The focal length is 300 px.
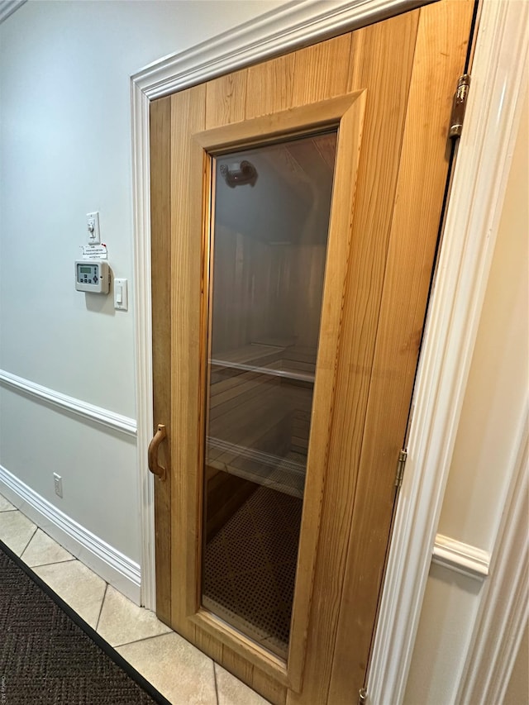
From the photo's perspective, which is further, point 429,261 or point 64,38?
point 64,38

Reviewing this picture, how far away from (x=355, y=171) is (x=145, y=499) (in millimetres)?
1391

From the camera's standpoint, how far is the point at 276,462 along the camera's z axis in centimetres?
123

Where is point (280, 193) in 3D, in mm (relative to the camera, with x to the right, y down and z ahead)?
(51, -507, 951)

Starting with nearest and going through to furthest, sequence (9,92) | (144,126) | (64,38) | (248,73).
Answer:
(248,73)
(144,126)
(64,38)
(9,92)

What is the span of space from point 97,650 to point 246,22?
2209 mm

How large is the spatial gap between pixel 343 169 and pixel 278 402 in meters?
0.82

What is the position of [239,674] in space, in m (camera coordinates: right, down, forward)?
(-0.10, 1.24, 1.15)

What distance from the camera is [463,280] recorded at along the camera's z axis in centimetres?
64

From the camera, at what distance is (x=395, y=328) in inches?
28.2

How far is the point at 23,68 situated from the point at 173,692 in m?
2.69

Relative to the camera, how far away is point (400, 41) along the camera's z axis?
63cm

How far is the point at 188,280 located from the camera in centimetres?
98

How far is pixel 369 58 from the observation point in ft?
2.18

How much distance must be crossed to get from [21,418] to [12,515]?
677 mm

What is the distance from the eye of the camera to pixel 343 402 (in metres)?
0.80

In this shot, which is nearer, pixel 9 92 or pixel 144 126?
pixel 144 126

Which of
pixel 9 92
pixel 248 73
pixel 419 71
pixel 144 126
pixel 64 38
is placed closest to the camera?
pixel 419 71

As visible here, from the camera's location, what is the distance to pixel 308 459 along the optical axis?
0.87 metres

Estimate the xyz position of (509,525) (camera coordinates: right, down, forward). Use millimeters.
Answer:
(548, 386, 666)

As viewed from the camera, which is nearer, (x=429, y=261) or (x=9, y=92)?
(x=429, y=261)

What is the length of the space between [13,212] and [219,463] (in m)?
1.67

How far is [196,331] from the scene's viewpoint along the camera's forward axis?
3.30 feet
